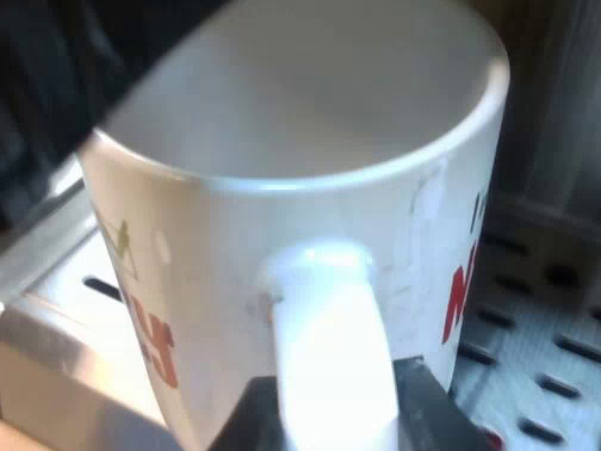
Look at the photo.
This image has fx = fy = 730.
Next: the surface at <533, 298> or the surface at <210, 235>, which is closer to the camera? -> I'd say the surface at <210, 235>.
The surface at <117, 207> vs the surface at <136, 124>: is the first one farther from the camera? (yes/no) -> no
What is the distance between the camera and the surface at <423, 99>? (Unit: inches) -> I'd say 6.1 in.
